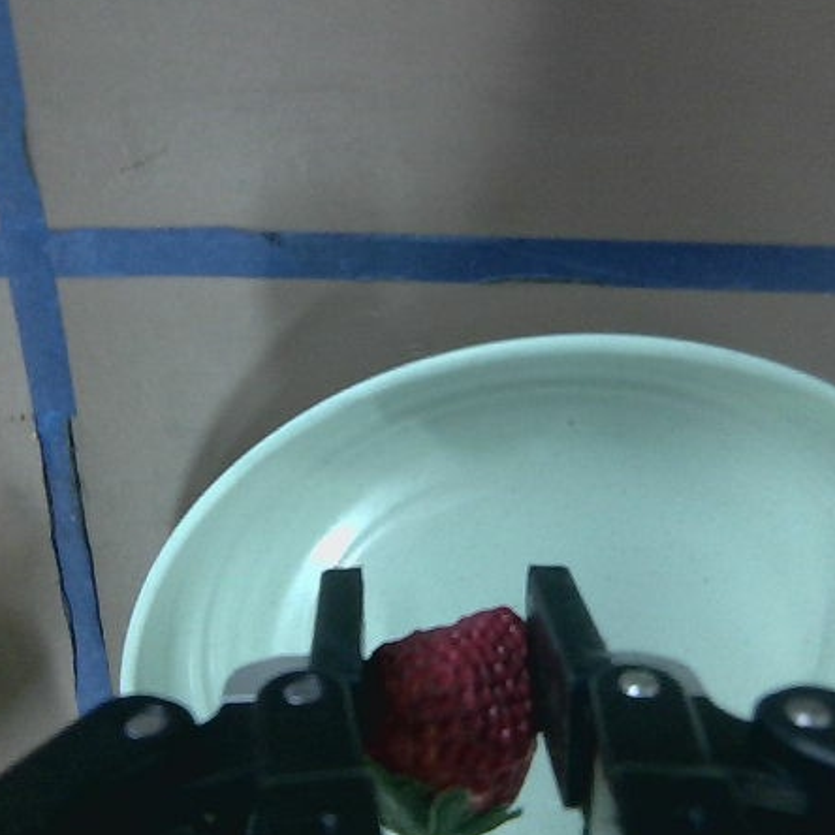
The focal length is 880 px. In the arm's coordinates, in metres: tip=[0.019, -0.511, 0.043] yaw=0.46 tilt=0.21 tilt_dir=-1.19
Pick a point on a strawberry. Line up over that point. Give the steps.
Strawberry: pixel (448, 723)
Going straight down, the gripper lands at: (449, 618)
Offset right in the image: about -0.001 m
Offset up in the image: about 0.005 m (as if seen from straight overhead; perspective puts the point's pixel below the landing spot)
Image right, in the arm's axes = (cos(yaw), sin(yaw)) = (cos(0.46), sin(0.46)) = (0.896, 0.444)
Image up, in the arm's axes = (-sin(yaw), cos(yaw)) = (-0.444, 0.896)
Move = offset right * image right + offset up * image up = -0.001 * (0.896, 0.444) + 0.005 * (-0.444, 0.896) = (-0.003, 0.004) m
Target = tip + move = (0.019, -0.511) + (-0.003, 0.004) = (0.016, -0.507) m
Length of the move = sqrt((-0.003)^2 + 0.004^2) = 0.005 m
Lined up already (within 0.02 m)? 0.005 < 0.02, so yes
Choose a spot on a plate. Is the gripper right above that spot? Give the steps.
Plate: pixel (749, 525)
Going straight down, the gripper lands at: (449, 618)
Offset right in the image: about 0.066 m
Offset up in the image: about -0.004 m
Image right, in the arm's axes = (cos(yaw), sin(yaw)) = (cos(0.46), sin(0.46)) = (0.896, 0.444)
Image up, in the arm's axes = (-sin(yaw), cos(yaw)) = (-0.444, 0.896)
Move = offset right * image right + offset up * image up = 0.066 * (0.896, 0.444) + (-0.004) * (-0.444, 0.896) = (0.061, 0.026) m
Target = tip + move = (0.019, -0.511) + (0.061, 0.026) = (0.080, -0.485) m
Length of the move = sqrt(0.061^2 + 0.026^2) = 0.066 m
Lined up (within 0.02 m)? 0.066 >= 0.02, so no
